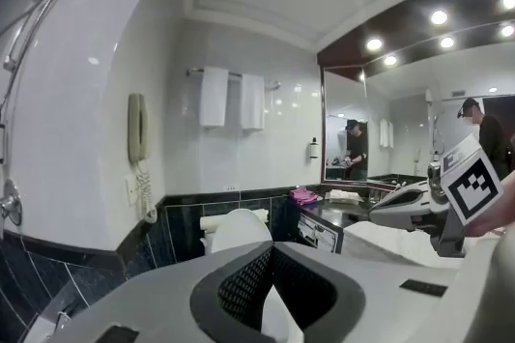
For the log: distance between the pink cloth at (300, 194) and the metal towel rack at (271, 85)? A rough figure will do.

The metal towel rack at (271, 85) lies at a distance from the pink cloth at (300, 194) of about 0.83 m.

